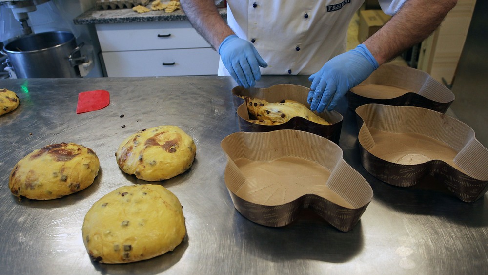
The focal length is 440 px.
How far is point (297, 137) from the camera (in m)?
0.815
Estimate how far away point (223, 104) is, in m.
1.035
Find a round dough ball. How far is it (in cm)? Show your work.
Position in the image: (133, 224)
Edges: (83, 239), (182, 210)
Size in pixels = sqrt((182 - 83)^2 + (239 - 210)^2) = 103 px
True size: about 15.7 cm
Depth = focal length * true size / size in pixels = 440 * 15.7 / 103 = 67.1 cm
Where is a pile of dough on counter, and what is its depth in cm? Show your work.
Position in the image: (54, 172)
Edges: (8, 183), (98, 160)
Size in pixels = sqrt((98 - 8)^2 + (183 - 160)^2) = 93 px
True size: about 16.5 cm
Depth = focal length * true size / size in pixels = 440 * 16.5 / 93 = 78.1 cm
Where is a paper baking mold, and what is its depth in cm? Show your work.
Position in the image: (292, 178)
Edges: (228, 160), (371, 199)
Size in pixels = sqrt((371 - 228)^2 + (199 - 160)^2) = 148 px
True size: about 25.6 cm
Depth = focal length * true size / size in pixels = 440 * 25.6 / 148 = 76.1 cm
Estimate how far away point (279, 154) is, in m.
0.828
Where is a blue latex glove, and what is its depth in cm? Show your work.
Position in the image: (339, 77)
Edges: (310, 103), (370, 52)
Size in pixels = sqrt((370 - 310)^2 + (103 - 52)^2) = 79 px
True size: about 15.9 cm
Depth = focal length * true size / size in pixels = 440 * 15.9 / 79 = 88.6 cm
